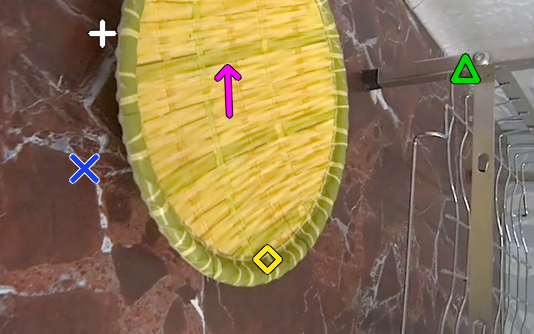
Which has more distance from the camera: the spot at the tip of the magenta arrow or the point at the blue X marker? spot at the tip of the magenta arrow
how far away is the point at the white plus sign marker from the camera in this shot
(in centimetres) 18.2
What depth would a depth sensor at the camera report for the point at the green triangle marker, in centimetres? 34.0
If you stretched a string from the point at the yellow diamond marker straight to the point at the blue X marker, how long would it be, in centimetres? 10.8
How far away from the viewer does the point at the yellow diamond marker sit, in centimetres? 24.4
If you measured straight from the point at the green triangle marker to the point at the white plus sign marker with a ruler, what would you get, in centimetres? 25.5
